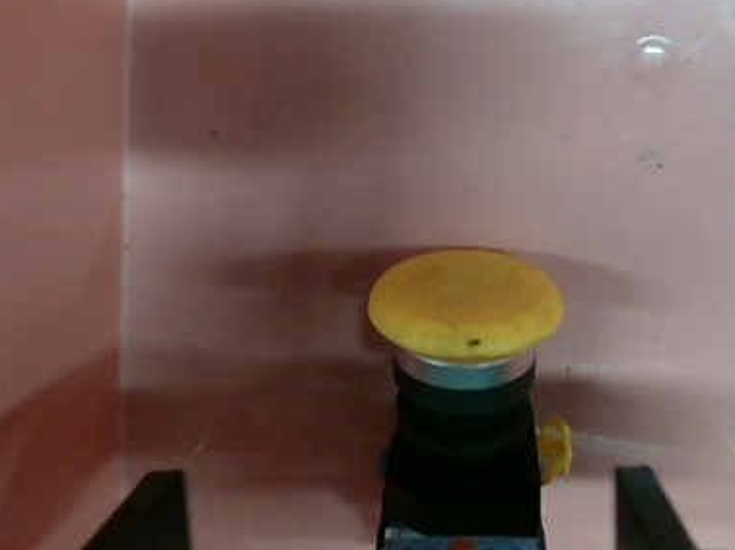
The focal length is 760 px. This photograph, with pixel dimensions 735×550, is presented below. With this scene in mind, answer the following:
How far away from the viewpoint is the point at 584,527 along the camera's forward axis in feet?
0.629

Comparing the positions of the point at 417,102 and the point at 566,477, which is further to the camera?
the point at 566,477

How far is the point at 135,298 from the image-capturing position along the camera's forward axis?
18.5 cm

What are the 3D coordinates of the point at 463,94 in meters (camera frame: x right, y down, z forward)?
(0.020, -0.038, 0.155)

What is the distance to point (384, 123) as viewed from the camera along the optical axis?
6.30 inches

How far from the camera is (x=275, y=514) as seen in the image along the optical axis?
202 mm

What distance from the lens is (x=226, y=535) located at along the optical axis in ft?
0.678

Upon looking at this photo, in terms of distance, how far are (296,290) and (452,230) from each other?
39 mm

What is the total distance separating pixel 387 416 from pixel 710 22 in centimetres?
11.6

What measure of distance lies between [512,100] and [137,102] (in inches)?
3.19

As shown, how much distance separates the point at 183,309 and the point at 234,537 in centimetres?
6.5

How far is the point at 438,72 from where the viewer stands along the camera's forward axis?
15.4 cm

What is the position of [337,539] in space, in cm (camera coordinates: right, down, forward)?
(-0.7, 6.8, 20.3)

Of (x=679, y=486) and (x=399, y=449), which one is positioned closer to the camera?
(x=399, y=449)

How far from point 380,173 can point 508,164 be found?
2.8 centimetres

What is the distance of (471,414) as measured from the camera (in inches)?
5.74

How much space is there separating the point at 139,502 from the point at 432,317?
62mm

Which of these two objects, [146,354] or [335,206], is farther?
[146,354]

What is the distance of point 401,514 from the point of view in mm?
157

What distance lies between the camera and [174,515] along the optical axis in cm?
15.3

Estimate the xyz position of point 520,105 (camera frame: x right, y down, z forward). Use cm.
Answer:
(3.2, -3.6, 15.4)
